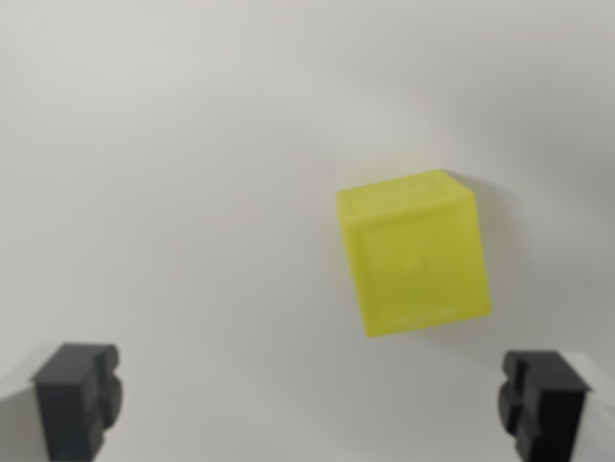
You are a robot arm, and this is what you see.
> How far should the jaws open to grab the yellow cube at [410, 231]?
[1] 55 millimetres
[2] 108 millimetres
[1] 55 millimetres
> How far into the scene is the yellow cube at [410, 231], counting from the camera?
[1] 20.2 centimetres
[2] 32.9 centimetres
[1] 20.2 centimetres
